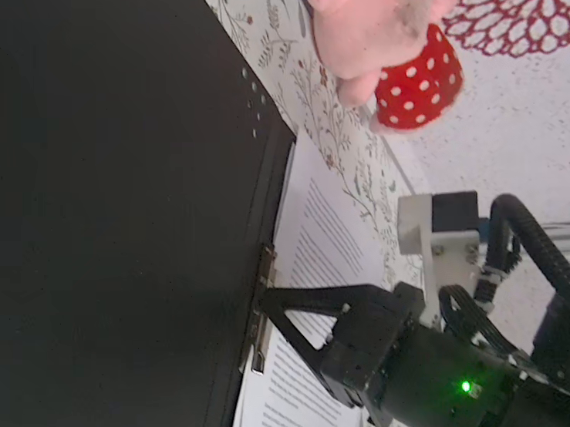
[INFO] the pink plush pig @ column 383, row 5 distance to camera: 49 cm.
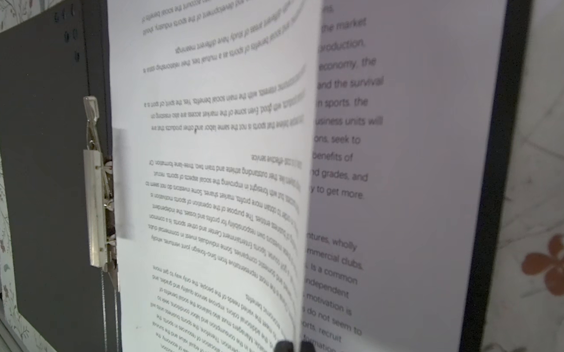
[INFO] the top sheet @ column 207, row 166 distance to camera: 15 cm.
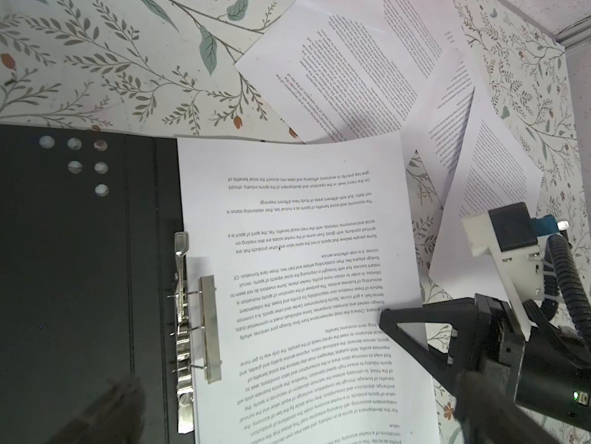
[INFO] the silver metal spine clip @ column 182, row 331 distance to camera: 24 cm.
